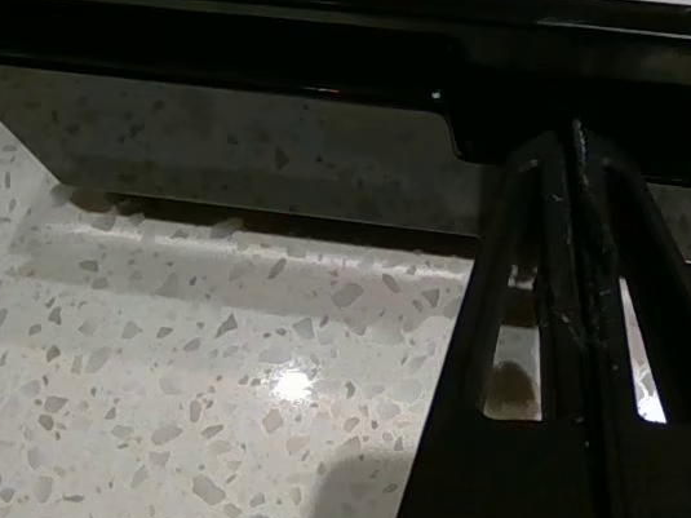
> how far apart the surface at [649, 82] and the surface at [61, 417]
0.128 m
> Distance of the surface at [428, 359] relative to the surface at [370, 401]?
0.014 m
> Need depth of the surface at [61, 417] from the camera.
0.177 m
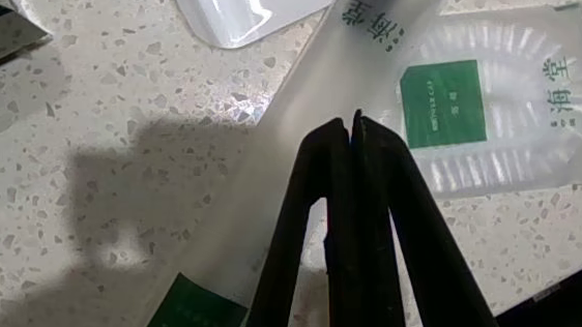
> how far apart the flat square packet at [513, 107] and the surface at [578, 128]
0.026 m
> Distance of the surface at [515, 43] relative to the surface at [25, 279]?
0.195 m
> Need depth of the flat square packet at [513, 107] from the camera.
0.246 m
